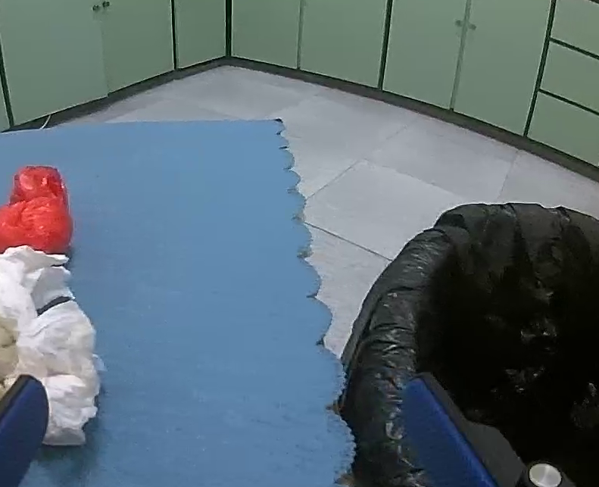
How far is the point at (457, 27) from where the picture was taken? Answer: 69.5 inches
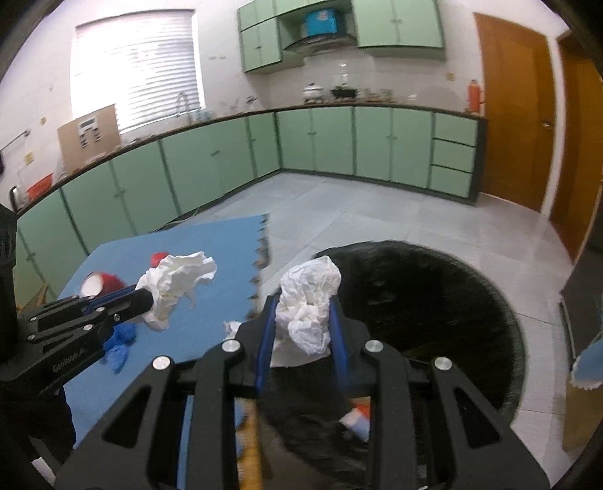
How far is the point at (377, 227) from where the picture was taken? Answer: 55.1 inches
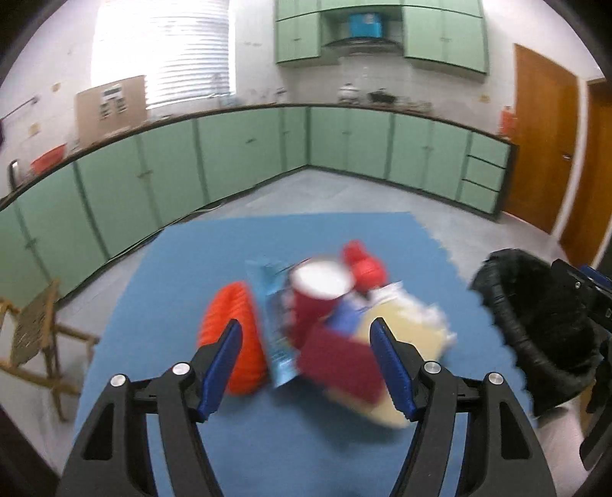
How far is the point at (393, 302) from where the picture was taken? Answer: 8.8 inches
